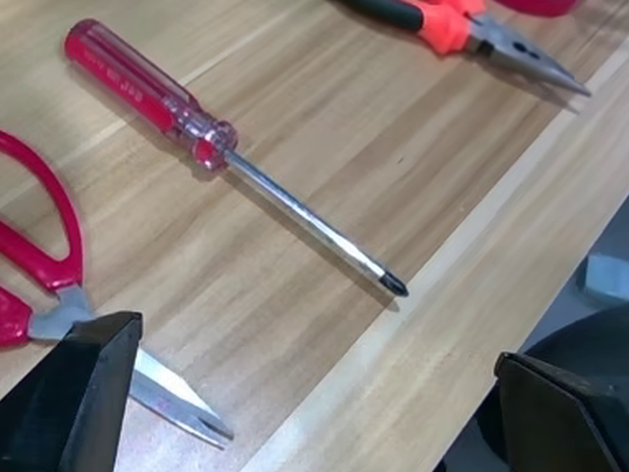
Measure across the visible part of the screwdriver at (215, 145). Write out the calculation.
True size ≈ 17.8 cm
Edge pixels: (71, 28), (402, 296)
Size in the image = √((402 − 71)² + (296 − 28)²) = 426 px
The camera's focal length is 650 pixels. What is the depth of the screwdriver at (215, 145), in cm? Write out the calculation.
Distance from the camera = focal length × true size / size in the image = 650 × 17.8 / 426 = 27.2 cm
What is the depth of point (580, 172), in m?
0.302
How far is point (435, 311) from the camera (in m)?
0.261
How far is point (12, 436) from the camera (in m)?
0.086
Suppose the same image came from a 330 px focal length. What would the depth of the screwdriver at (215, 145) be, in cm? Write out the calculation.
Distance from the camera = focal length × true size / size in the image = 330 × 17.8 / 426 = 13.8 cm
